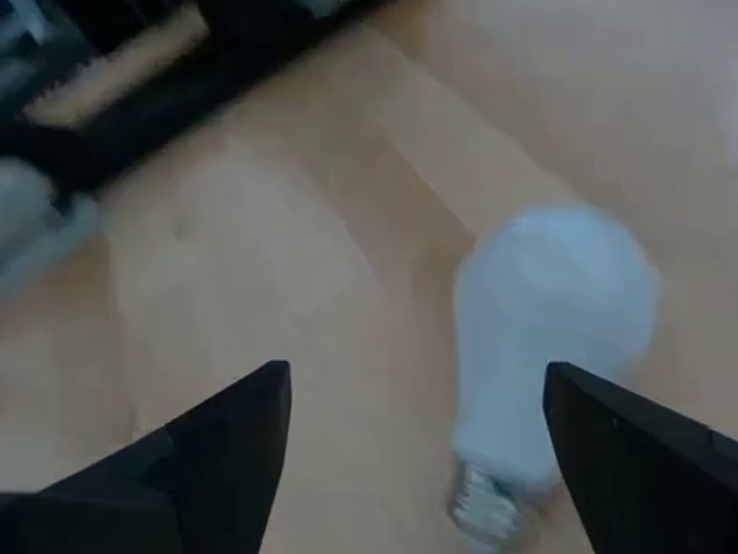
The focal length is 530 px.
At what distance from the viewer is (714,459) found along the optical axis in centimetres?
6.4

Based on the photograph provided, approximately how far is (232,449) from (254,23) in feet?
1.056

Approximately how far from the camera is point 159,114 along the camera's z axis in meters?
0.348

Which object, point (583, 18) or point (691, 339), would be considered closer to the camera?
point (691, 339)

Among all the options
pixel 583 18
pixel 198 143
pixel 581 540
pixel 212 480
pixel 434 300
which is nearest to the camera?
pixel 212 480

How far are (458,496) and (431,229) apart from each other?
121mm

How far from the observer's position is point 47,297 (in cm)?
31.5

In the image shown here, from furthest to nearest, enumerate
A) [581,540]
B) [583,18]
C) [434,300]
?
[583,18] > [434,300] > [581,540]

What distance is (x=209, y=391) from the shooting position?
0.760 feet

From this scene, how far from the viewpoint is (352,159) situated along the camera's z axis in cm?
28.2

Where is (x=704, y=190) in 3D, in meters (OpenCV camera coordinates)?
(0.128, -0.033, 0.198)

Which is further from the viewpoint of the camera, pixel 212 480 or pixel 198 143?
pixel 198 143

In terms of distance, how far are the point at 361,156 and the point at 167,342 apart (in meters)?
0.137

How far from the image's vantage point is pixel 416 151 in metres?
0.267

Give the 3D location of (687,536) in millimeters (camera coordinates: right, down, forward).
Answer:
(40, 33, 65)

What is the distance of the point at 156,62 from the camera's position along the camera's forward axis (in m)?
0.394

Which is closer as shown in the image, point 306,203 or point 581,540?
point 581,540

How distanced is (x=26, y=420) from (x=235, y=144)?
192 mm

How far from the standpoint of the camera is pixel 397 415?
19.4cm

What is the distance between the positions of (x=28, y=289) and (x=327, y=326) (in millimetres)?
221

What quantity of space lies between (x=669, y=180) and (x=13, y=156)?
355 mm

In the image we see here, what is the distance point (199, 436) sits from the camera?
0.230 feet

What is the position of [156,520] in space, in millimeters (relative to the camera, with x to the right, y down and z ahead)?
(-22, 25, 53)
